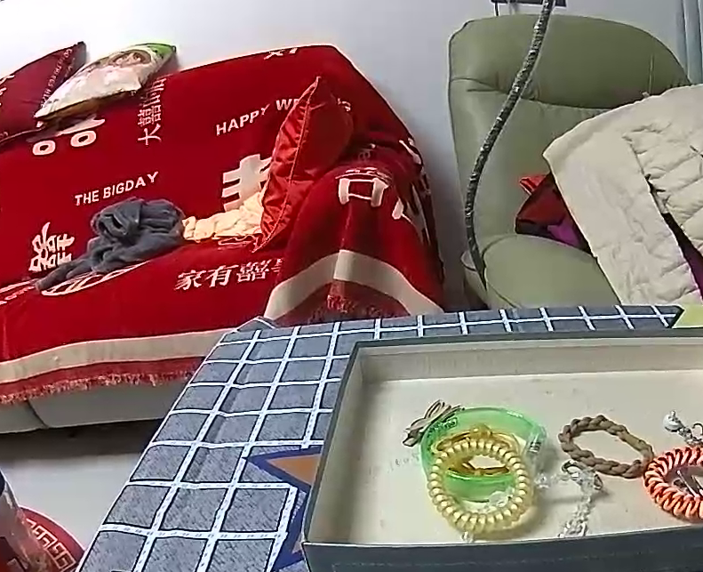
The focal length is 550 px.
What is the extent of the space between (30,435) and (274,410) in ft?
4.900

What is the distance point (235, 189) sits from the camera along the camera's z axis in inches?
62.64

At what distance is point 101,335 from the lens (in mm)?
1138

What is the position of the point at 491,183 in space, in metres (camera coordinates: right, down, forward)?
(0.315, -0.245, 1.232)

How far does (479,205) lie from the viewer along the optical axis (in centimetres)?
119.2

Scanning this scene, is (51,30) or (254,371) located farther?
(51,30)

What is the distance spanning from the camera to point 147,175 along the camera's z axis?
5.400 ft

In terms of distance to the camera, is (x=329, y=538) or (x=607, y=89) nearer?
(x=329, y=538)

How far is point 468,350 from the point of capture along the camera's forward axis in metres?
0.408

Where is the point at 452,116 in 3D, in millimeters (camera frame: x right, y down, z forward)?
(249, -445, 1351)

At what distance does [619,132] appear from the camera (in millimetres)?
848

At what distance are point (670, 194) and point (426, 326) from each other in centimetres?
47.7

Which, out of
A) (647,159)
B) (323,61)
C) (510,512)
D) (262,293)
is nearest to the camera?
(510,512)

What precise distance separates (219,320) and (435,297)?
0.430 metres

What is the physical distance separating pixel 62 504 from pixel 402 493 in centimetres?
123.6

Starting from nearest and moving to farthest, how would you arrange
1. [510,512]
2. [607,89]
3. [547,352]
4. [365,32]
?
[510,512] < [547,352] < [607,89] < [365,32]

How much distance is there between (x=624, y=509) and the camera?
25.1 centimetres

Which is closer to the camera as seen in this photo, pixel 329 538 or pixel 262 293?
pixel 329 538

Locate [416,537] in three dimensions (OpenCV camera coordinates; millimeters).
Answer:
(33, 127, 257)

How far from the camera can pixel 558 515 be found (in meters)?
0.256

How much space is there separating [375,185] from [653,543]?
86.1cm

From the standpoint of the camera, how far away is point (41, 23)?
5.952 ft

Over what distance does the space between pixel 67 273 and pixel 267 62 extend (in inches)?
34.02
